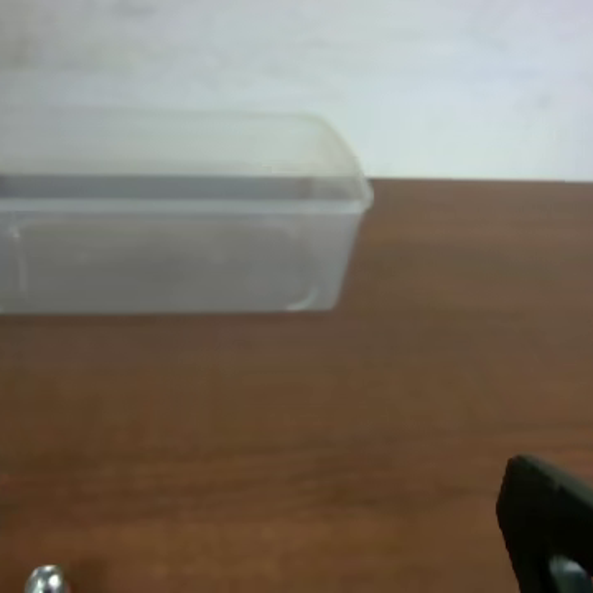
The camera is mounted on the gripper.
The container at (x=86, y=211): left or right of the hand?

Left.

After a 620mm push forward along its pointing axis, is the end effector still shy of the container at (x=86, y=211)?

No.

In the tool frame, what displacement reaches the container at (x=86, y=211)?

103mm left; 27mm down; 254mm forward.

